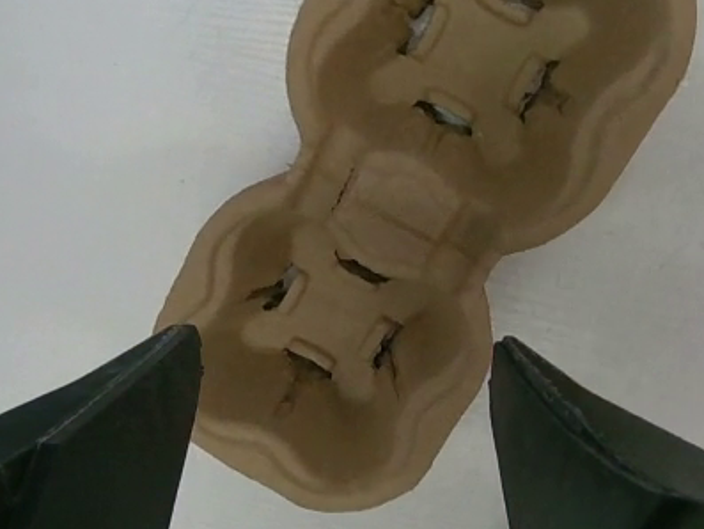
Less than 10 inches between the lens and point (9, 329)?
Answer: no
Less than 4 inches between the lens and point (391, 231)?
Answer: no
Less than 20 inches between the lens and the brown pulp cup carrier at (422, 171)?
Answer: yes
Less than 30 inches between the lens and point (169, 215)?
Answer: yes
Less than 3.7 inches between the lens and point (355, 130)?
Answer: no
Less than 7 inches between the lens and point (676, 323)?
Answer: no
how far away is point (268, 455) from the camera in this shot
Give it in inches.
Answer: about 9.6 inches
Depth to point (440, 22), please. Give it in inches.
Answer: about 9.2 inches
